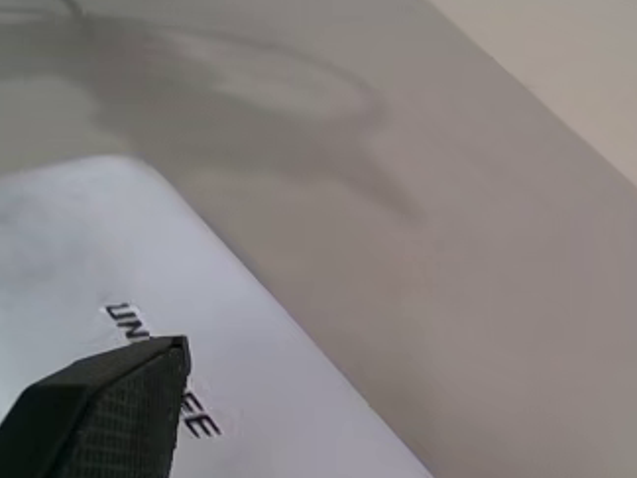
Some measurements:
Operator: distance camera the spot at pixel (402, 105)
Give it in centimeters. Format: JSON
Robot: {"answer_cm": 40}
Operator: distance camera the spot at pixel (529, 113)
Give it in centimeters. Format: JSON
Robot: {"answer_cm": 43}
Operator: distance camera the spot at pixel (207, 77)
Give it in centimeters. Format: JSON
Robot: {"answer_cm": 39}
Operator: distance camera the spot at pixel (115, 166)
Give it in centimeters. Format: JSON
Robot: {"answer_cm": 28}
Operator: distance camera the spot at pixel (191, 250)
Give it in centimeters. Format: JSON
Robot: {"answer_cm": 25}
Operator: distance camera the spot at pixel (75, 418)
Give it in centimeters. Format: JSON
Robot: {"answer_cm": 7}
